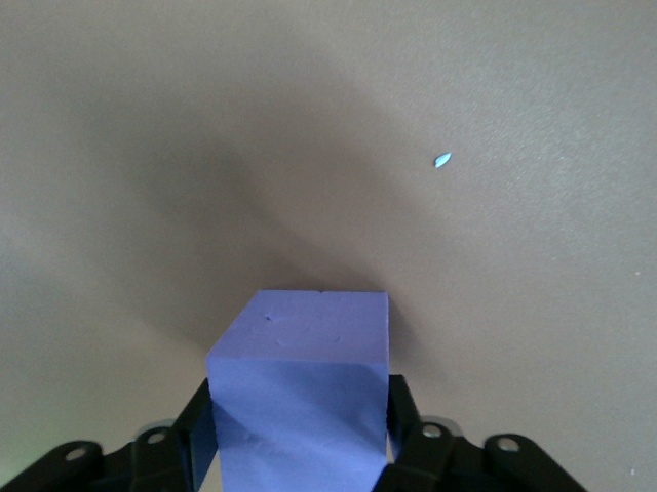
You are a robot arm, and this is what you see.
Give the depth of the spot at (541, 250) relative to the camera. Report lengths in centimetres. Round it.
roughly 16 cm
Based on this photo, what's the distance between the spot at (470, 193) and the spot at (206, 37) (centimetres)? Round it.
roughly 12 cm
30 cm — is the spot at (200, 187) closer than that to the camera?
yes
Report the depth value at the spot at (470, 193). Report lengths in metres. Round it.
roughly 0.16 m
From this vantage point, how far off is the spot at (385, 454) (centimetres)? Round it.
roughly 13 cm
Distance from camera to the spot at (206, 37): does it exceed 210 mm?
no
